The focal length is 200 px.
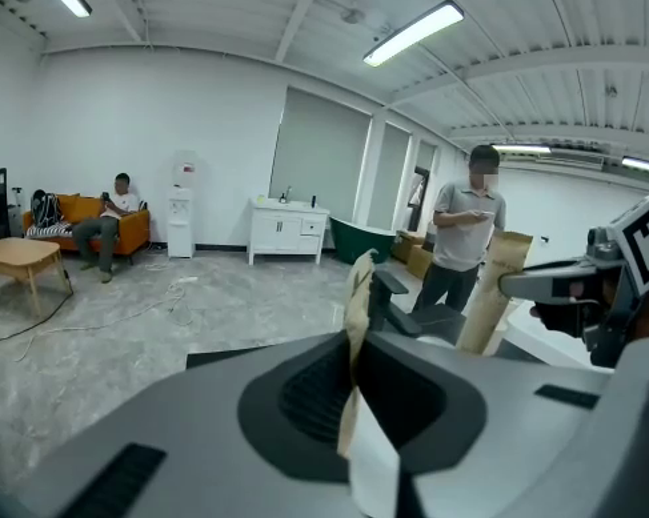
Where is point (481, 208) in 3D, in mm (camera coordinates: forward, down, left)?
(1013, -300, -986)

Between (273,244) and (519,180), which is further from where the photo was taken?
(519,180)

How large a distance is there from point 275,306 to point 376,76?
3.336m

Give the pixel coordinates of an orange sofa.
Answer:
[125,229]

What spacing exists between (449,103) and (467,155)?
2.251m

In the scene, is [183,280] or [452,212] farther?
[183,280]

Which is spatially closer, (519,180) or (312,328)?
(312,328)

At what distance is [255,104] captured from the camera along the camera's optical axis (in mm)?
2248

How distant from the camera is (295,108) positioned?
2502 mm

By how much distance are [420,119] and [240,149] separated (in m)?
3.174

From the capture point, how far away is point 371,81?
2354 mm

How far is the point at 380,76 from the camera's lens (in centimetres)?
215.7

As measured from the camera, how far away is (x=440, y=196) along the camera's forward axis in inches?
45.51

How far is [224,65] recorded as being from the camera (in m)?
1.861

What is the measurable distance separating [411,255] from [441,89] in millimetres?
2565

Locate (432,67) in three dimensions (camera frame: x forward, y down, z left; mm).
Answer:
(1619, -2393, -1299)

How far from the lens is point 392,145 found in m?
3.293

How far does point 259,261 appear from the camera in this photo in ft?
8.885
